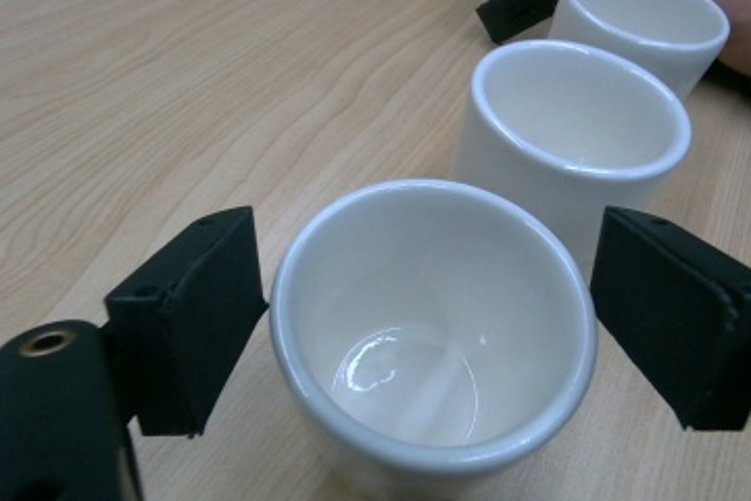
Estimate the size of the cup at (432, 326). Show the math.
Actual span ~ 6.2 cm
Edge pixels: (364, 189), (503, 467)
Span in the image = sqrt((503 - 364)**2 + (467 - 189)**2) = 311 px
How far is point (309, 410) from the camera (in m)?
0.074
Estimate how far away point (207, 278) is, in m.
0.078
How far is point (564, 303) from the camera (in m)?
0.094
